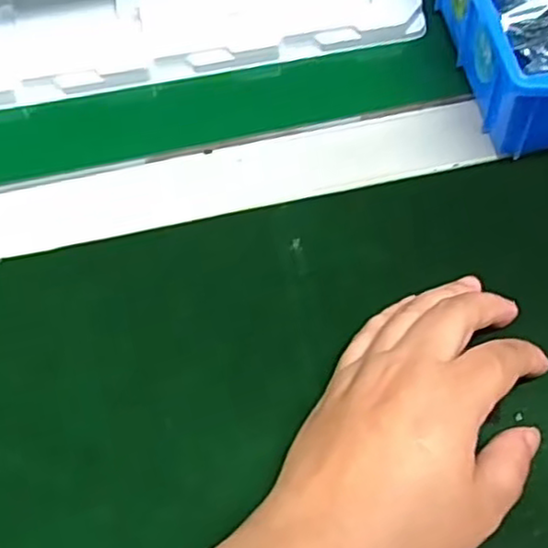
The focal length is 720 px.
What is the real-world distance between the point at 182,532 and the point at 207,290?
0.358ft

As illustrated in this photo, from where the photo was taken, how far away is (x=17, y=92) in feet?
1.329

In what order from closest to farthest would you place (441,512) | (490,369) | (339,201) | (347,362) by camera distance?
(441,512) < (490,369) < (347,362) < (339,201)

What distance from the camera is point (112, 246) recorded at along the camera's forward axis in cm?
36.5

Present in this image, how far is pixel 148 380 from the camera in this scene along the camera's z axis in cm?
33.1

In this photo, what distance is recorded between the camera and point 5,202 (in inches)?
14.91

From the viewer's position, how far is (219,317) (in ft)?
1.133

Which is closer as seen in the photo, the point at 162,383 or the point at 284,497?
the point at 284,497

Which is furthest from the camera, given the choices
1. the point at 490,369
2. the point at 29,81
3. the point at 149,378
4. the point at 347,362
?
the point at 29,81

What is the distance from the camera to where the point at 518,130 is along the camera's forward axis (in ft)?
1.134

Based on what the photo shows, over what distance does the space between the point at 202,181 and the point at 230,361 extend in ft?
0.325

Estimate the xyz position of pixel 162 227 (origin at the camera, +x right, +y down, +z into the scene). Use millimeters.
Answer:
(-56, -24, 370)

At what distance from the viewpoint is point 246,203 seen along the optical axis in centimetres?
37.0

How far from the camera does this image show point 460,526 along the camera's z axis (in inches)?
9.83

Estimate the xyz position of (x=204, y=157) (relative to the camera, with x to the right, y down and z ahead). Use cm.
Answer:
(-3.7, -6.2, 38.5)

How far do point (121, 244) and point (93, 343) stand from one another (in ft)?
0.179

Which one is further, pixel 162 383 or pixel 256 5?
pixel 256 5

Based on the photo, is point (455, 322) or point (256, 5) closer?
point (455, 322)

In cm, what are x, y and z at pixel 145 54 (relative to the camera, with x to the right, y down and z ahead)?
(-7.2, -12.4, 40.6)

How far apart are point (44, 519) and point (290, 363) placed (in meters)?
0.119

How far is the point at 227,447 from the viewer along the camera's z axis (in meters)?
0.317

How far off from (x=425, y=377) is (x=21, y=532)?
17.4 cm

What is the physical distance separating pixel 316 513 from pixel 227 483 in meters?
0.070
